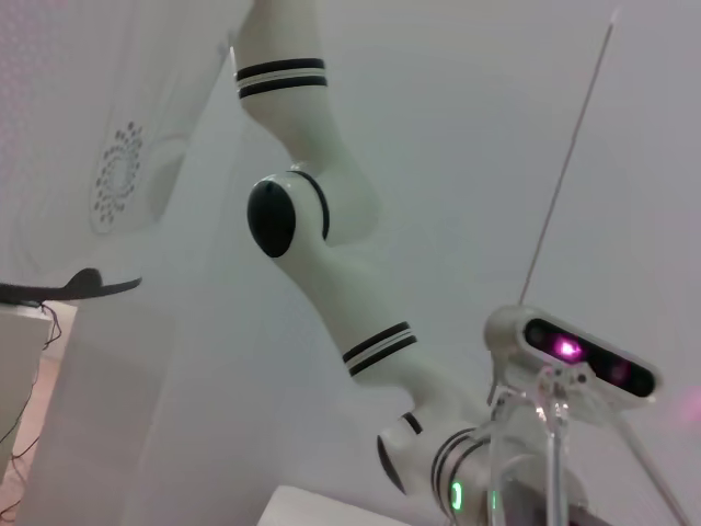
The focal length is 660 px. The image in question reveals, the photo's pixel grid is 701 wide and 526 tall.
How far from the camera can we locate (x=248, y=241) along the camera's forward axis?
2.546 feet

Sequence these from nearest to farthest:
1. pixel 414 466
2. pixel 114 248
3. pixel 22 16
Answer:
pixel 22 16
pixel 114 248
pixel 414 466

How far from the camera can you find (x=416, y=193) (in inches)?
31.23

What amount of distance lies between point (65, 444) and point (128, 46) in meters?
1.333

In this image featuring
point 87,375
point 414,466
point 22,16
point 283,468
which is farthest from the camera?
point 87,375

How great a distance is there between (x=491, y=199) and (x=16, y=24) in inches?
25.82

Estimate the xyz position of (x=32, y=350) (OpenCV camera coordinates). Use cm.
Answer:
(-84.5, 22.1, 174.0)

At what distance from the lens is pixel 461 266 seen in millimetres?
796

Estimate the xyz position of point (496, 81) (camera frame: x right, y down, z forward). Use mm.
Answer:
(165, -217, 790)

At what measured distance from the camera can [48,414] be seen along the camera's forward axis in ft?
4.505

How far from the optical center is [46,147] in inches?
8.46

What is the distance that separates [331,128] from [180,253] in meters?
0.930

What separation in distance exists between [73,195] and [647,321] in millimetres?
724

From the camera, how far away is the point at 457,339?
2.618 feet

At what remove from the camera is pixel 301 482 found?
2.574 ft

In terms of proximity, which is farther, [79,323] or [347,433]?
[79,323]

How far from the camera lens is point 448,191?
31.25 inches

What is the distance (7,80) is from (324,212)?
0.271 metres

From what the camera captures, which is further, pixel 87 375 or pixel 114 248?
pixel 87 375

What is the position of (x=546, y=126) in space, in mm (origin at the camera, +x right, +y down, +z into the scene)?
(223, -164, 791)

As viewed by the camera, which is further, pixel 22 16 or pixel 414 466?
pixel 414 466

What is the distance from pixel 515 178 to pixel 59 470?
44.53 inches

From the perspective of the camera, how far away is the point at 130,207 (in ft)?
0.948
